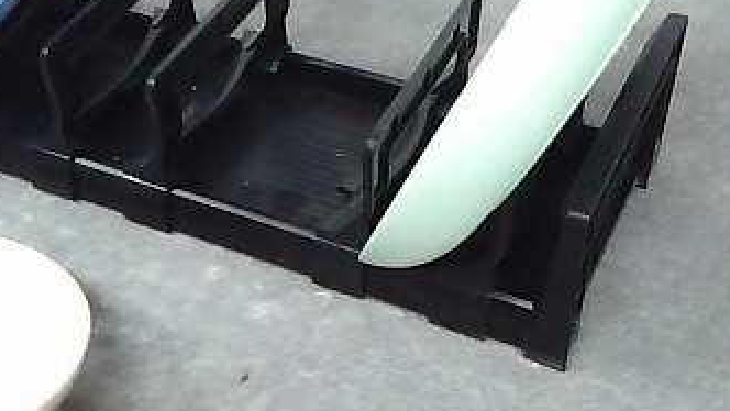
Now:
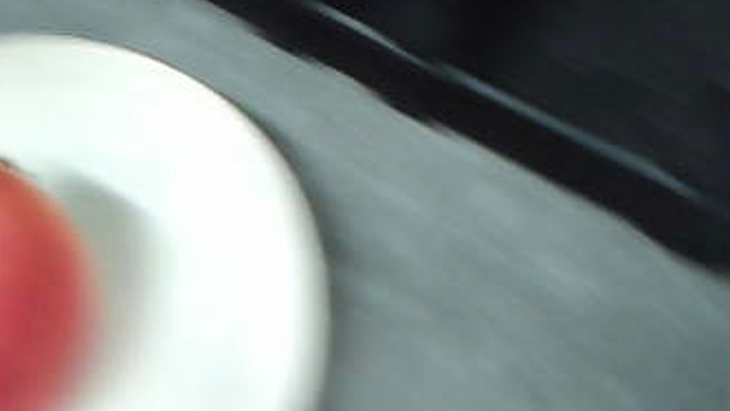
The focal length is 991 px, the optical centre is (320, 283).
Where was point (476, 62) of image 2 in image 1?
[190, 185]
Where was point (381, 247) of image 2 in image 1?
[138, 308]
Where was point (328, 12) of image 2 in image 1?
[87, 162]
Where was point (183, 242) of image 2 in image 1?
out of view
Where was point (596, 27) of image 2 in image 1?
[267, 163]
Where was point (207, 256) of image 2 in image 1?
[12, 328]
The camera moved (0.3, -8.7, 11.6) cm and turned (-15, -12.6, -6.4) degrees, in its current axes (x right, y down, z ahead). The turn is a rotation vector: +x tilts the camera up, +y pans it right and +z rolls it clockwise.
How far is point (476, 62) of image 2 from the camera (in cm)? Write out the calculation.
In image 1: (190, 185)
Lens distortion: small
Without the rotation = (190, 185) rotated by (15, 12.6, 6.4) degrees = (436, -93)
Disparity in y = -93 - 62 = -155 px
Pixels from centre = -93 - 283 = -376 px
Depth = (focal length * move down - pixels from centre * move ahead) / disparity = (991 * (-8.7) - (-376) * 11.6) / (-155) = (-8621.7 - (-4361.6)) / (-155) = -4260.1 / (-155) = 27.5 cm
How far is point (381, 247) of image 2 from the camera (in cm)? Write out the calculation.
In image 1: (138, 308)
Lens distortion: small
Without the rotation = (138, 308) rotated by (15, 12.6, 6.4) degrees = (370, 37)
Disparity in y = 37 - 247 = -210 px
Pixels from centre = 37 - 283 = -246 px
Depth = (focal length * move down - pixels from centre * move ahead) / disparity = (991 * (-8.7) - (-246) * 11.6) / (-210) = (-8621.7 - (-2853.6)) / (-210) = -5768.1 / (-210) = 27.5 cm
